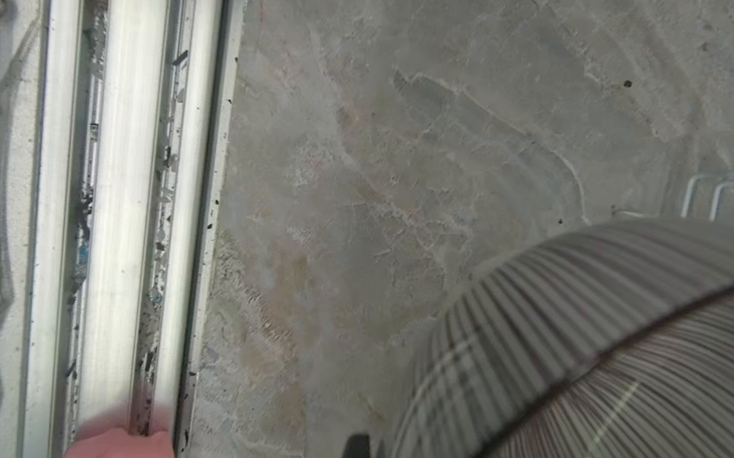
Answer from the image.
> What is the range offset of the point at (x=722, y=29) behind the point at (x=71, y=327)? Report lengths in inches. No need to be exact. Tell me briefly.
by 3in
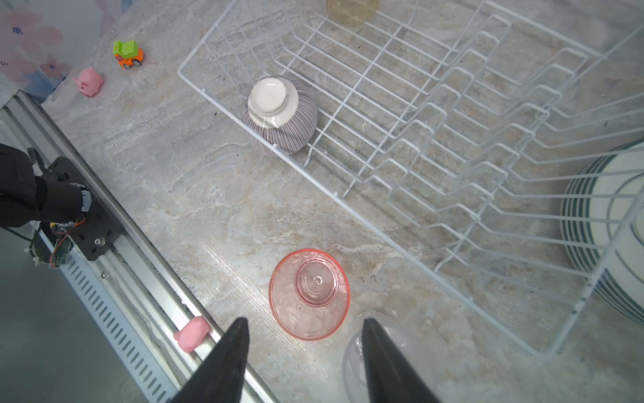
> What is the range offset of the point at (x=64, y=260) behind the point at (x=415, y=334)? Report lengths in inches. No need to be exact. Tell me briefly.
by 3in
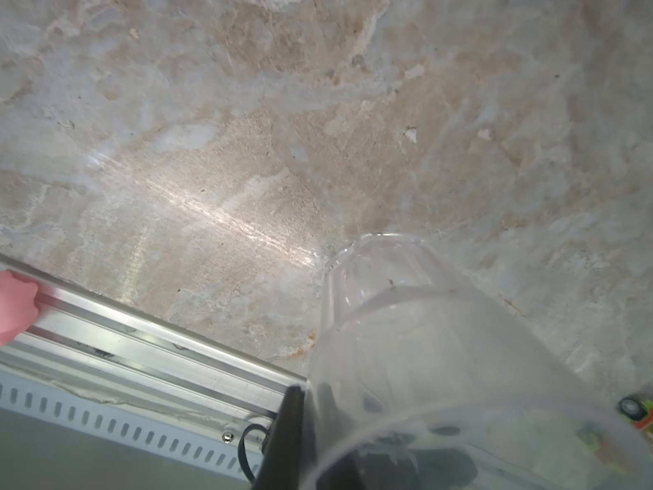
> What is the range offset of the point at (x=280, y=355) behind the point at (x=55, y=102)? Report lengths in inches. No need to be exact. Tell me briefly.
by 3in
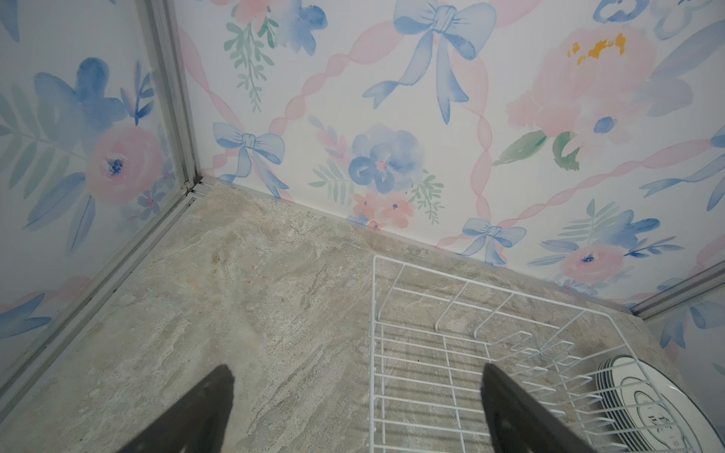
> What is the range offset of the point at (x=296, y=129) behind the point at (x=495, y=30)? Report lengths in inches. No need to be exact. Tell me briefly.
by 5in
